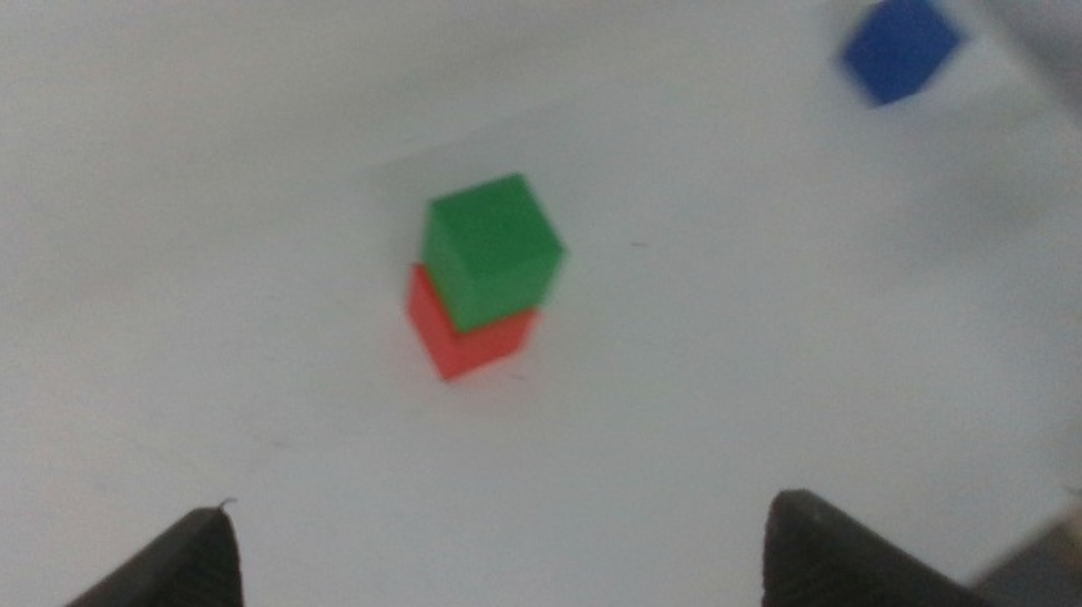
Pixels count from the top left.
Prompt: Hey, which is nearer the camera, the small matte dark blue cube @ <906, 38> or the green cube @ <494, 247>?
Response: I'd say the green cube.

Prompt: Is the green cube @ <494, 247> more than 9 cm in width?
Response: No

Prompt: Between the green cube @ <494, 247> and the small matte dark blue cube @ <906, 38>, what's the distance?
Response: They're about 372 mm apart.

